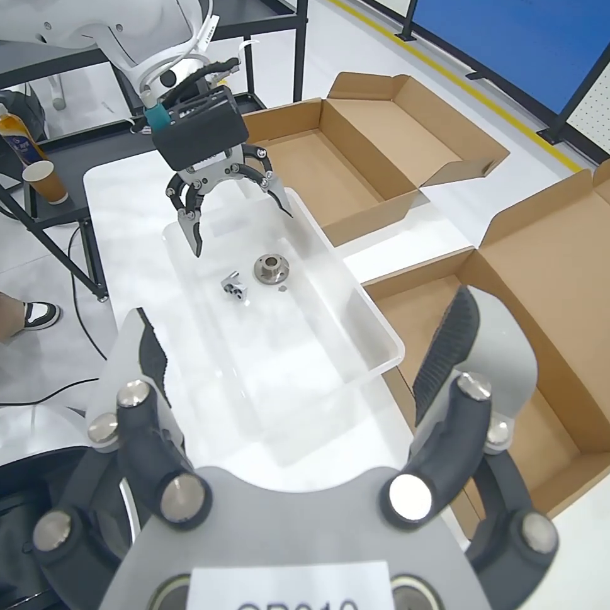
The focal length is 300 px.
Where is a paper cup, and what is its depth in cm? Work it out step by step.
Location: (41, 174)
Edges: (34, 163), (55, 204)
Apparent span = sqrt((55 - 34)**2 + (204 - 163)**2) = 46 px
Physical span ~ 11.1 cm
Depth = focal length * physical span / apparent span = 300 * 11.1 / 46 = 72.4 cm
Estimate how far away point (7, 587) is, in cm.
46.9
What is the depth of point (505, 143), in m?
1.665
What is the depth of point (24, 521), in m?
0.541
